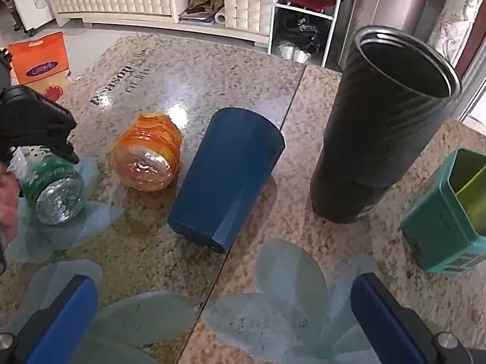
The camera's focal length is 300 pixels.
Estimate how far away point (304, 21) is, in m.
1.384
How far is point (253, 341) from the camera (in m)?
0.231
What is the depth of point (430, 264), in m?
0.238
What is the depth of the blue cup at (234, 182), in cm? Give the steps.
Actual span ≈ 6.1 cm
Opposite edges: (193, 161), (258, 195)
Apparent span = √((258 - 193)² + (195 - 161)²) = 73 px
Depth = focal length · actual span / apparent span = 300 · 6.1 / 73 = 25.1 cm
